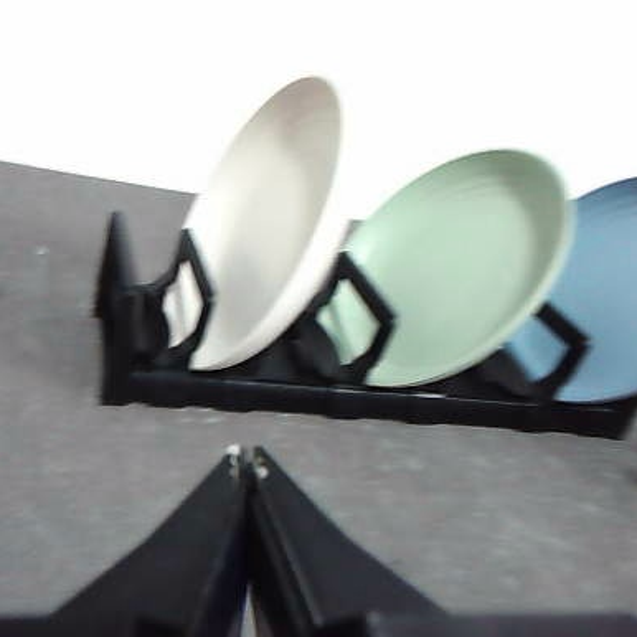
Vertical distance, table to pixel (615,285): 9.6 cm
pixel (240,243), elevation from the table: 7.6 cm
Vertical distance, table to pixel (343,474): 0.0 cm
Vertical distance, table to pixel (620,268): 10.6 cm
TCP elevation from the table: 18.8 cm
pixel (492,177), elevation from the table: 15.2 cm
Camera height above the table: 27.3 cm
